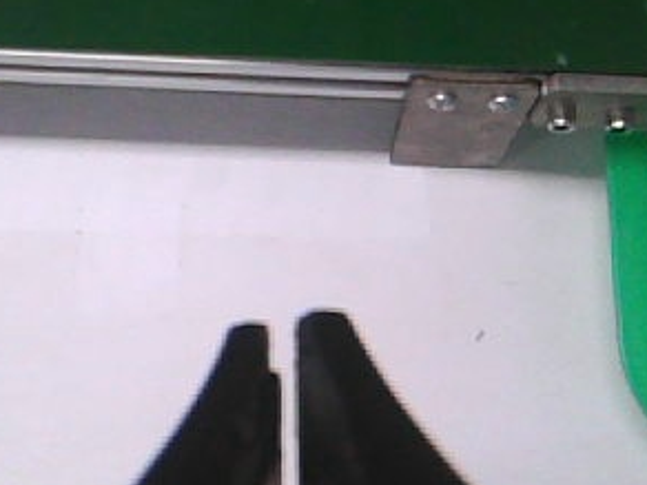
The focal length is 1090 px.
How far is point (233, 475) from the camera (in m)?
0.082
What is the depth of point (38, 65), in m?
0.283
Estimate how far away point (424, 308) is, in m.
0.327
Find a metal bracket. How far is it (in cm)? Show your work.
Pixel: (461, 120)
Endpoints: (399, 121), (524, 121)
Span in pixels = 524 − 399 = 125 px
Real span ≈ 3.4 cm
Distance = focal length × real span ÷ span in pixels = 1090 × 3.4 ÷ 125 = 29.6 cm
